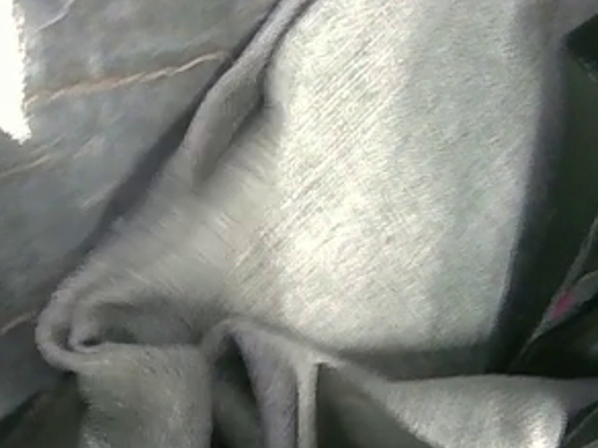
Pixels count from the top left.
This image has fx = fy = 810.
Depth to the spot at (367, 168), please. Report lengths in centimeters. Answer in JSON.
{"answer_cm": 17.5}
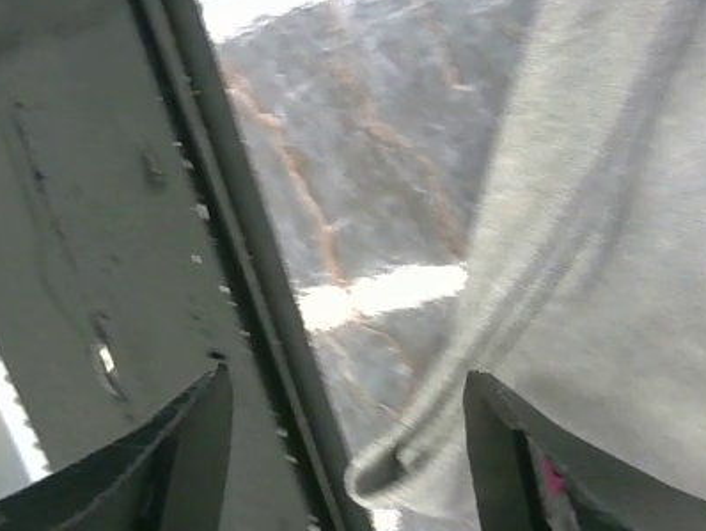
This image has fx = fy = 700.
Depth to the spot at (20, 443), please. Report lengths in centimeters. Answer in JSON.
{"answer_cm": 30.2}
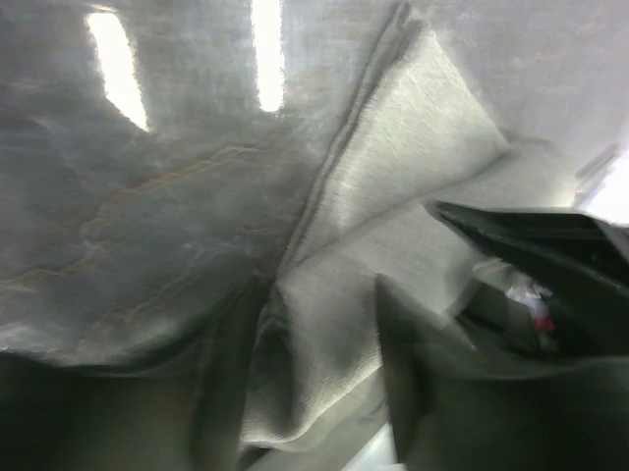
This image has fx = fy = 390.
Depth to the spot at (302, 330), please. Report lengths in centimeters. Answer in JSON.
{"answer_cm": 14.5}
